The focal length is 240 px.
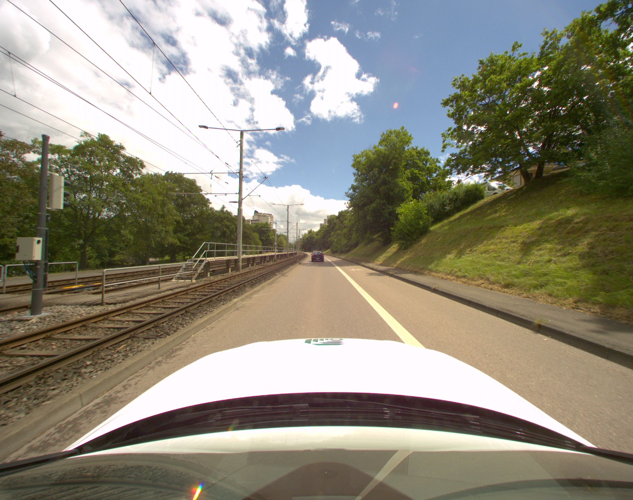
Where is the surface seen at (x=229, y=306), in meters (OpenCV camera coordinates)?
(-2.34, 1.45, 6.08)

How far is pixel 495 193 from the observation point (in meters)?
24.9

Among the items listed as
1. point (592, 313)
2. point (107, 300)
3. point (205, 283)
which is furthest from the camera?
point (205, 283)

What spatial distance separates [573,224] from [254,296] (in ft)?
36.2

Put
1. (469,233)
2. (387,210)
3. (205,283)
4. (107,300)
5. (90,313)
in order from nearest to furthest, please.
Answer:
(90,313)
(107,300)
(205,283)
(469,233)
(387,210)

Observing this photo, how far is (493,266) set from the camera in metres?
8.84

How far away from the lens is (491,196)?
23.8 metres

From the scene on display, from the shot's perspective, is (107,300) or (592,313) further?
(107,300)

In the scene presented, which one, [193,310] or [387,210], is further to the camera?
[387,210]

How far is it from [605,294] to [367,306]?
4968 mm

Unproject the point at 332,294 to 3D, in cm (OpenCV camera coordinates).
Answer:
(40, 157, 822)

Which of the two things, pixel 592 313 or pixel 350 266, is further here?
pixel 350 266

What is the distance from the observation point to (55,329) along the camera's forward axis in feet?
14.7

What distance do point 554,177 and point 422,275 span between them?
1442 centimetres

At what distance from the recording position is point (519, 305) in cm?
555

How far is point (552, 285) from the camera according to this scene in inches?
239

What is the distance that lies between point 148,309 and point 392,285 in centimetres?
851

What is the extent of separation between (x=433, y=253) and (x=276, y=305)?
11.7 m

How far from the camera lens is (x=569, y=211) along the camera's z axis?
935cm

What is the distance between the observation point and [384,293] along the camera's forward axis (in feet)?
27.4

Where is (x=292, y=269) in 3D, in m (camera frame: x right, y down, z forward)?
(-2.32, 1.70, 19.13)

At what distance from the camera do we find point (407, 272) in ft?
46.6

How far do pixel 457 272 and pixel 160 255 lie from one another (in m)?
45.1
